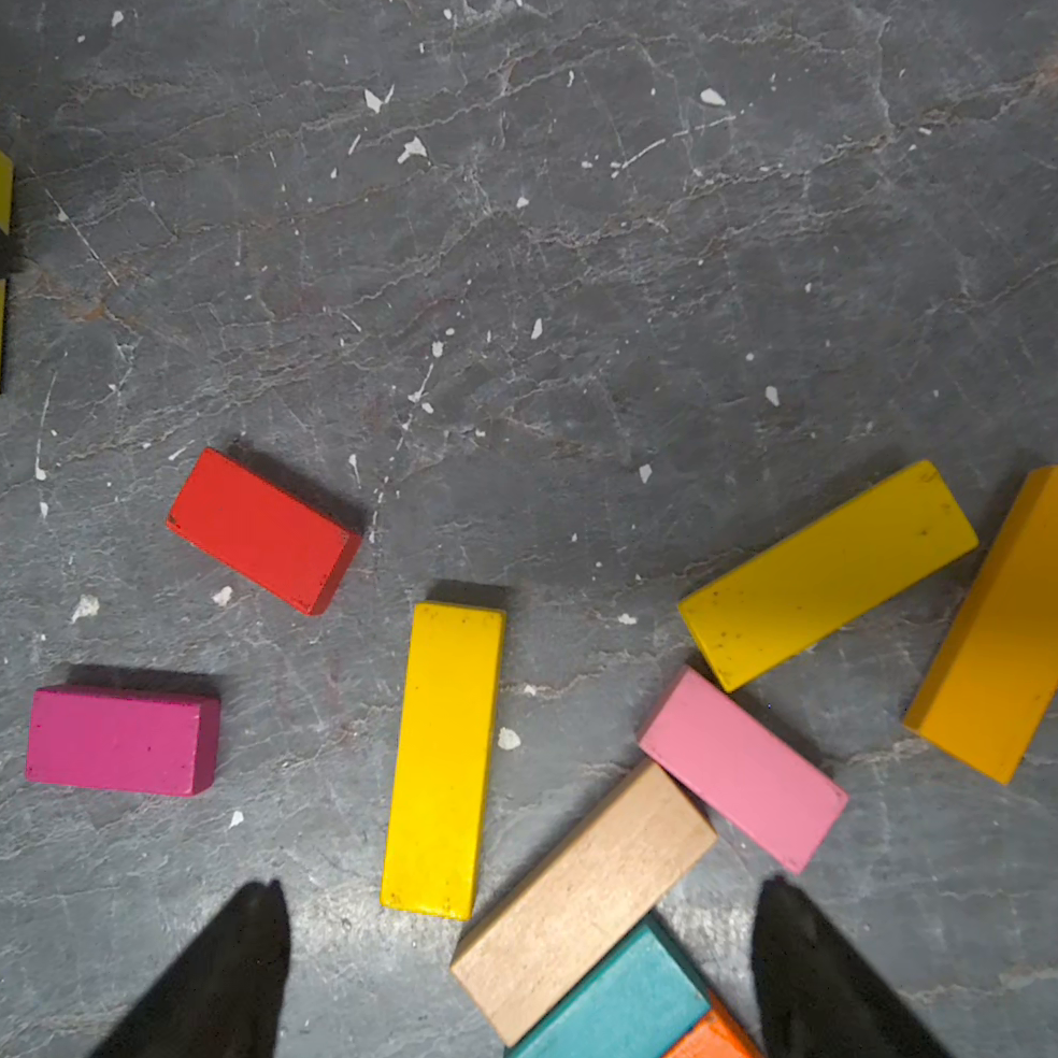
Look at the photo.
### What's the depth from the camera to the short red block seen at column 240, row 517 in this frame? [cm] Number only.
24.6

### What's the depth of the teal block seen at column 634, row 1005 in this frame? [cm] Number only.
22.4

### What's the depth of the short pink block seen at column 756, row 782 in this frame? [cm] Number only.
22.8

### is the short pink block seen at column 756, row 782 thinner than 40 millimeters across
yes

